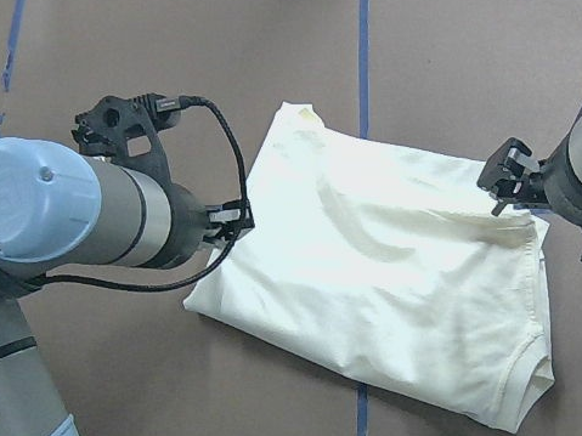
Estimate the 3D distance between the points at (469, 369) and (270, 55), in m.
0.44
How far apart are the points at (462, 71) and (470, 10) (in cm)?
8.0
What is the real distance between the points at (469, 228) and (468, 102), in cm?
17.1
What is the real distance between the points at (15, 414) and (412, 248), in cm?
42.0
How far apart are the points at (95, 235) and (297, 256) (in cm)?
31.3
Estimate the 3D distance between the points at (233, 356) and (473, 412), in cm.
24.2
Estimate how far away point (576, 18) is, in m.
0.98
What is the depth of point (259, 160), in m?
0.90
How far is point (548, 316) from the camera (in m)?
0.86
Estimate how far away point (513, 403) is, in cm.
79.6
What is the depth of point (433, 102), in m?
0.94
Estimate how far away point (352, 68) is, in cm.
96.8
